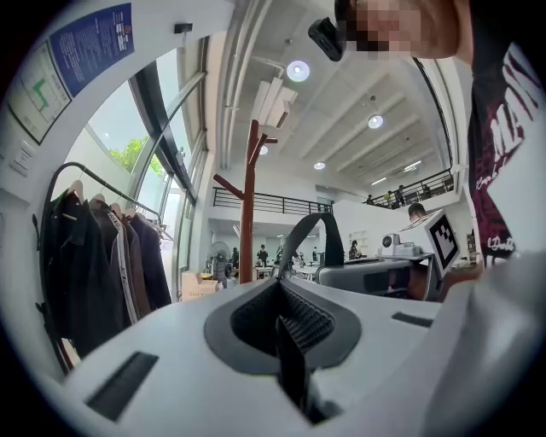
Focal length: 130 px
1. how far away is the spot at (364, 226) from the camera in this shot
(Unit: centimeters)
487.6
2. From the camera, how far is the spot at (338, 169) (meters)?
6.632
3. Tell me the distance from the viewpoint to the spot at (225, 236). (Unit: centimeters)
523.6
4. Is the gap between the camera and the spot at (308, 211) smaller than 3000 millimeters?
No.
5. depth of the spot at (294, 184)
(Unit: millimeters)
6072
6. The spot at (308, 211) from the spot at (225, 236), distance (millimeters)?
3960
